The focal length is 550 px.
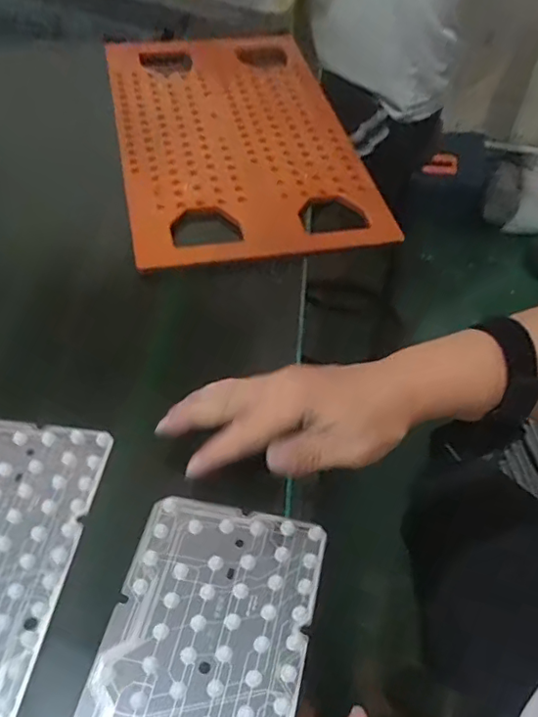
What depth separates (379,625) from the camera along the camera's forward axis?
1000 millimetres

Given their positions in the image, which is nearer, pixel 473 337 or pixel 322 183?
pixel 473 337

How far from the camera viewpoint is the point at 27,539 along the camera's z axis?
0.323m

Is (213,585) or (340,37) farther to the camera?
(340,37)

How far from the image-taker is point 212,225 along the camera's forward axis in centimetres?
55.9

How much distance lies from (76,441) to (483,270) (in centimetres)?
147.8

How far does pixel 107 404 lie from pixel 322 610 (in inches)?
25.96

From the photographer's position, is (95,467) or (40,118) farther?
(40,118)

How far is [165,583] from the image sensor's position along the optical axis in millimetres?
302

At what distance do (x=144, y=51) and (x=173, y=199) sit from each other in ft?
0.996

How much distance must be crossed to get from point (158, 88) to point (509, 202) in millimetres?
1204

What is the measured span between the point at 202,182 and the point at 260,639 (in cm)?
45.2

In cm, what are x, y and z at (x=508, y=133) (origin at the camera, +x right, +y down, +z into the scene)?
(62.4, -54.2, 160.6)

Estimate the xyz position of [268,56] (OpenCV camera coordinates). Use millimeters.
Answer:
(2, -344, 785)

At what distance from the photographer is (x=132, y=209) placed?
561 millimetres

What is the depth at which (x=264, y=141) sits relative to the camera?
0.658m

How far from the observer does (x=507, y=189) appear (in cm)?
164.3

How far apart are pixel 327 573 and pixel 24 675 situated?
89.4 centimetres

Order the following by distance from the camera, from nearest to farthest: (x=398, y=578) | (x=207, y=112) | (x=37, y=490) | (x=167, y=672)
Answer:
(x=167, y=672) < (x=37, y=490) < (x=207, y=112) < (x=398, y=578)

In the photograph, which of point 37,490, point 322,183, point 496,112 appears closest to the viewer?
point 37,490

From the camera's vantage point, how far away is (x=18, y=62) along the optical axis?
3.283ft

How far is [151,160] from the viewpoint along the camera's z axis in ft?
2.038

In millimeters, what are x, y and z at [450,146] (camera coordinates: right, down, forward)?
(481, -517, 1624)
